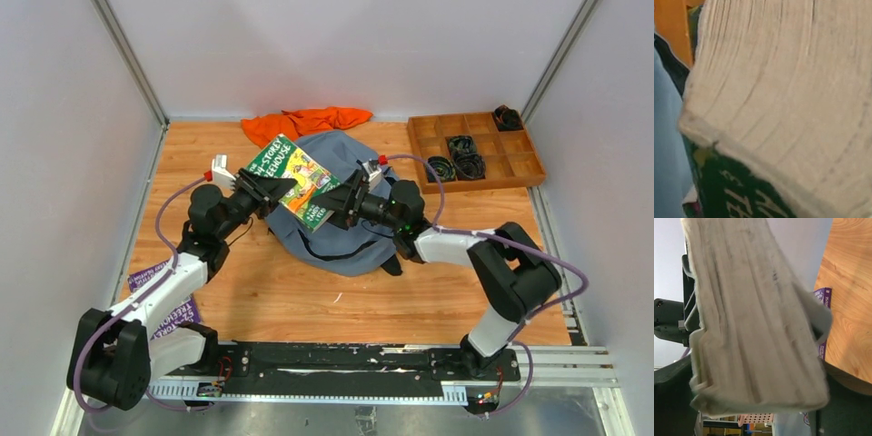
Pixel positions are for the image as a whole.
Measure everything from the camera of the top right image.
The picture puts point (680,73) at a depth of 17.9 in.
Along the camera's viewing axis, point (658,26) is 21.8 in out.
The z-distance from the camera to point (735,40) is 2.5 in.
The depth of point (848,12) is 2.4 in.
Between point (735,51) and point (848,12), the distance is 0.7 in.
